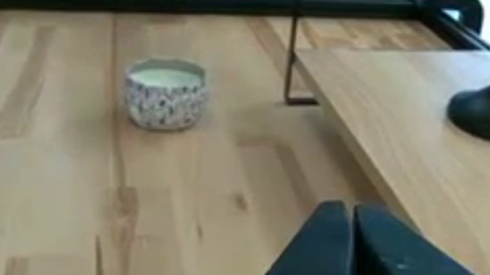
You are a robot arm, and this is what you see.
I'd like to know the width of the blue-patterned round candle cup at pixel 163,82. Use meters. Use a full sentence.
To fit around the blue-patterned round candle cup at pixel 163,82, the fingers should spread 0.057 meters.
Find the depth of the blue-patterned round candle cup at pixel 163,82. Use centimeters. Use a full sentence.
Relative to the camera, the blue-patterned round candle cup at pixel 163,82 sits at a depth of 50.3 centimeters.
